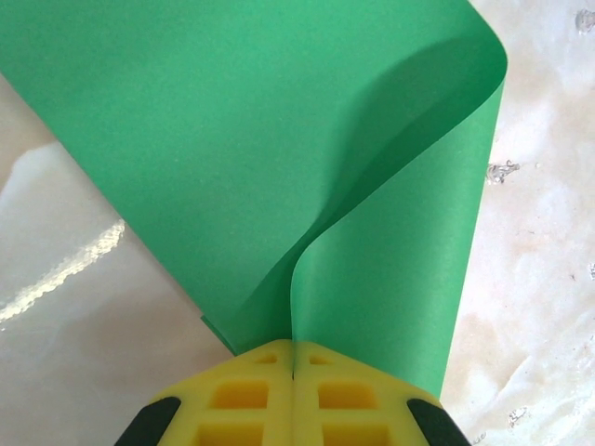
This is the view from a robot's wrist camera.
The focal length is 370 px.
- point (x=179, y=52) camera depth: 0.08 metres
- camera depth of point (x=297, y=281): 0.09 metres
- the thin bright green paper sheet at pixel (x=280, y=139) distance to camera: 0.09 metres
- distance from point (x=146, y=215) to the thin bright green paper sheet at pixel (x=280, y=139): 0.03 metres
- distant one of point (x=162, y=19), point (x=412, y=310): point (x=412, y=310)
